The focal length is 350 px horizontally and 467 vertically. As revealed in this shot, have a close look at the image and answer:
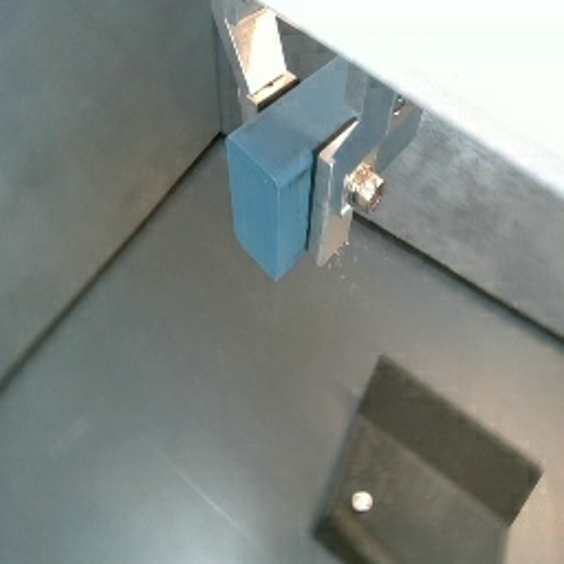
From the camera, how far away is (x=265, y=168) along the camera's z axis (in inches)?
4.58

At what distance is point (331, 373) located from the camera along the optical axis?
0.296 metres

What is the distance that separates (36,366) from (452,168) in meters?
0.399

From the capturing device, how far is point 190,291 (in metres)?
0.325

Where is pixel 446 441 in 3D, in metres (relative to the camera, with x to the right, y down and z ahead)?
(0.126, 0.087, 0.252)

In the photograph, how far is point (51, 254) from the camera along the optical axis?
29.6 cm

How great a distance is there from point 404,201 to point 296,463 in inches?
8.63

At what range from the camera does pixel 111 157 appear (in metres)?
0.328

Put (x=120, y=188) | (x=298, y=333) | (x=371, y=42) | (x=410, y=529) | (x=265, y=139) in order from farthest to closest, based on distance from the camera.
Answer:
(x=120, y=188)
(x=298, y=333)
(x=410, y=529)
(x=265, y=139)
(x=371, y=42)

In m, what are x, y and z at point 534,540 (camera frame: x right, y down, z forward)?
(0.186, 0.139, 0.247)

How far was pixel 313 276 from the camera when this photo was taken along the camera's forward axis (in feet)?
1.113

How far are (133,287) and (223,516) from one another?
6.89 inches

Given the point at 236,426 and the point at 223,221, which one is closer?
the point at 236,426

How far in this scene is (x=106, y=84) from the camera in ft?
1.066

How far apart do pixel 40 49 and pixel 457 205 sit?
0.389m

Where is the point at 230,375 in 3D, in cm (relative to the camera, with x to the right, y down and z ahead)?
(-3.8, 5.8, 29.1)

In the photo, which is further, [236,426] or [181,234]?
[181,234]

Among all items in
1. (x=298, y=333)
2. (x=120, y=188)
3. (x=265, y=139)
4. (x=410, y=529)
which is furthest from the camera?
(x=120, y=188)

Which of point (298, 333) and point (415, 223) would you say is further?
point (415, 223)

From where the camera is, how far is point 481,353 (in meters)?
0.310

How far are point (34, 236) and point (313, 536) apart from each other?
0.937 ft

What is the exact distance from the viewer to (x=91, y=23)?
0.316m

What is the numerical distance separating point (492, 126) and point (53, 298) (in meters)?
0.332
